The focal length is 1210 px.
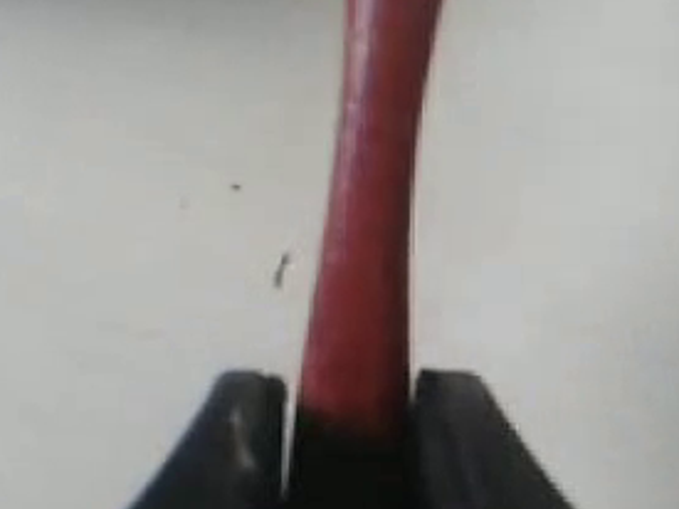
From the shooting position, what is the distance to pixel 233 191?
17.3cm

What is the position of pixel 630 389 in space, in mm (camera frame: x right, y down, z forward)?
(42, 19, 178)

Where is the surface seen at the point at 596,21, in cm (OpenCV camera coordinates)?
(3.5, -3.1, 16.2)

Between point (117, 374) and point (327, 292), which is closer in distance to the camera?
point (327, 292)

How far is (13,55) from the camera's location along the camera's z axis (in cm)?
16.8

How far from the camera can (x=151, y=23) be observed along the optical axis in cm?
16.5

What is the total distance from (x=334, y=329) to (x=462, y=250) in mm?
72

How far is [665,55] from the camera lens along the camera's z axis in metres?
0.163

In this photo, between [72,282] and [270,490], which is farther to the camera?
[72,282]

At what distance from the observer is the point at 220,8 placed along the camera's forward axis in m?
0.164

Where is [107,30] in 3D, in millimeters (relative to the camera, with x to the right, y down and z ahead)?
(-32, -31, 166)

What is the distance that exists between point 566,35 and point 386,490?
8.0 cm

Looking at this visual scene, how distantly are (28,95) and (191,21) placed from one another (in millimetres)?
26

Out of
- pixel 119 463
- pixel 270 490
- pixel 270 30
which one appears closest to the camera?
pixel 270 490

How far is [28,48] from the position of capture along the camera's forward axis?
0.168m

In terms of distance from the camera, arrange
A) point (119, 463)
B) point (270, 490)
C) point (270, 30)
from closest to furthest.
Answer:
1. point (270, 490)
2. point (270, 30)
3. point (119, 463)

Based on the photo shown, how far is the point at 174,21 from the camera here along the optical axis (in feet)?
0.542

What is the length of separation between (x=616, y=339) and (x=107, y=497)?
0.260 feet

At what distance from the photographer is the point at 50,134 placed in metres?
0.171

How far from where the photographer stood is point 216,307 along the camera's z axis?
7.02 inches

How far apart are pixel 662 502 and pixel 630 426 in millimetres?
13

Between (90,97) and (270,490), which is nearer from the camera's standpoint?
(270,490)
